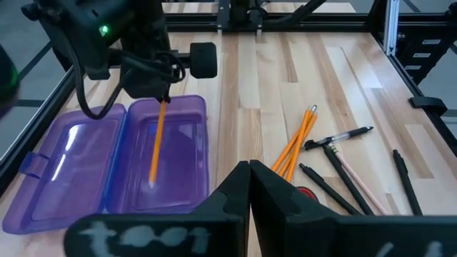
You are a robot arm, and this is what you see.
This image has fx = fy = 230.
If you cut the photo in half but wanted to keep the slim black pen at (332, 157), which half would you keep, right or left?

right

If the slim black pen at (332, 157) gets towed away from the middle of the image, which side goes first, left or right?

right

